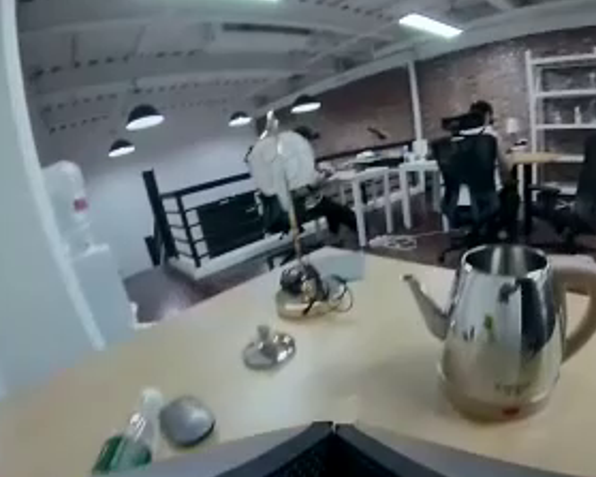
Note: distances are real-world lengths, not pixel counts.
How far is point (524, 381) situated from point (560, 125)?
501.7cm

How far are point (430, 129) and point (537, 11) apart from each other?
8.112 feet

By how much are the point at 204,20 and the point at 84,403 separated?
3676mm

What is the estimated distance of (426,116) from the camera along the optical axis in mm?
5212

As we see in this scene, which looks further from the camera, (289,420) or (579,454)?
(289,420)

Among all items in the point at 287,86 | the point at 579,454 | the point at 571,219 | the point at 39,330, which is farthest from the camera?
the point at 287,86

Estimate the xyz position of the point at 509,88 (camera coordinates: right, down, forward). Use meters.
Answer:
(3.083, -2.322, 4.088)

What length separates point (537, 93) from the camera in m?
3.71

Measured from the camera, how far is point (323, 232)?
400.0cm

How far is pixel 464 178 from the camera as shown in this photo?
228.4cm

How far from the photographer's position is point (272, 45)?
4.24 meters

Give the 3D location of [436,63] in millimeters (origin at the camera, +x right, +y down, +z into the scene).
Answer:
(2229, -2963, 4806)

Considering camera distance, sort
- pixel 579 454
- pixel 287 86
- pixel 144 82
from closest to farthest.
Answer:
pixel 579 454 < pixel 144 82 < pixel 287 86

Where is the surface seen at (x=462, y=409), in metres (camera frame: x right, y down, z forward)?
(0.195, 0.202, 0.322)

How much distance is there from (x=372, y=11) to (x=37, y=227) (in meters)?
4.98

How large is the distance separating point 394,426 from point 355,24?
16.795 ft

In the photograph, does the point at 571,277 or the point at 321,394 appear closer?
the point at 571,277

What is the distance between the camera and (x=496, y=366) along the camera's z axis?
0.944 feet

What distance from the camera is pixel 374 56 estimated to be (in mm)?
5214

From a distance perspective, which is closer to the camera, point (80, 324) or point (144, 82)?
point (80, 324)

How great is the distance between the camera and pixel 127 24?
2680 millimetres

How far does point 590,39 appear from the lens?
300.7 centimetres

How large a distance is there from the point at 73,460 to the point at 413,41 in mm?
6041
